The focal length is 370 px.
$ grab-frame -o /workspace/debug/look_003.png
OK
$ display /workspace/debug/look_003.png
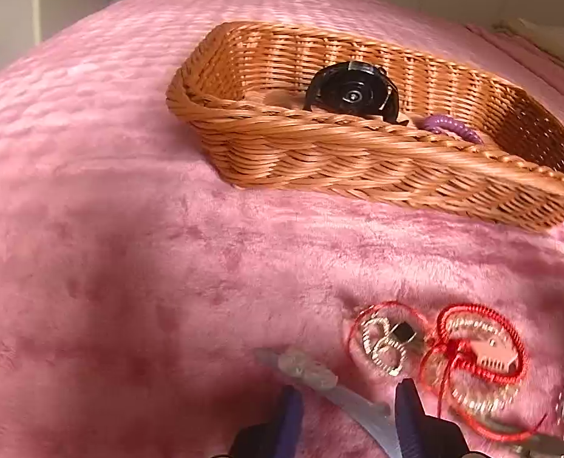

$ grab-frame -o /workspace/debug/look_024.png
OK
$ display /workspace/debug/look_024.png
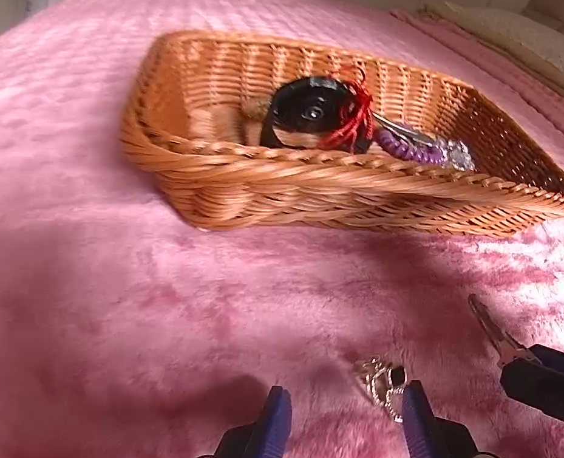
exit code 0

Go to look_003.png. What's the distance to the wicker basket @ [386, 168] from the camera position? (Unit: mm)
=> 183 millimeters
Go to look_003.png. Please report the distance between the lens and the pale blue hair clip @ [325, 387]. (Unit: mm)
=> 126 millimeters
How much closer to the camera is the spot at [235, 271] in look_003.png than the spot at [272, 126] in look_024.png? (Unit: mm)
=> 38 millimeters
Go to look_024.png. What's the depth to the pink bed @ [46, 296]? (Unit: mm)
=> 138 millimeters
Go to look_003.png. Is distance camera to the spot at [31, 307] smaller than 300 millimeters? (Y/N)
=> Y
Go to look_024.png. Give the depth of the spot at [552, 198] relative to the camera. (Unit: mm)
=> 183 millimeters
